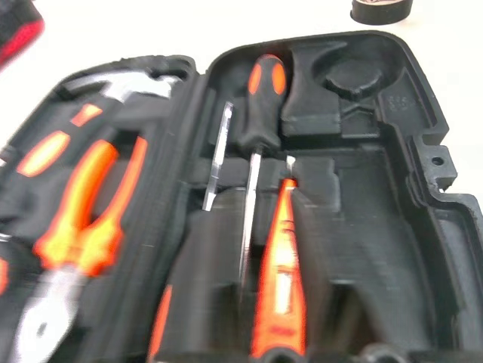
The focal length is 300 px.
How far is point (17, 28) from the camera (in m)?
0.36
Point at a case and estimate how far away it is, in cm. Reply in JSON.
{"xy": [389, 243], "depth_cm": 13.7}
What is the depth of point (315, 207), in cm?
8.6
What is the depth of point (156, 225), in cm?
14.4
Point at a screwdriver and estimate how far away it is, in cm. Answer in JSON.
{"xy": [267, 82], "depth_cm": 19.8}
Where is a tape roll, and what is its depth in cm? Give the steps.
Pixel: (367, 11)
Edges: (351, 12), (410, 12)
Size in pixels = 410 - 351 = 59 px
Real size ~ 4.9 cm
Distance from the camera = focal length * real size / size in pixels = 300 * 4.9 / 59 = 24.9 cm
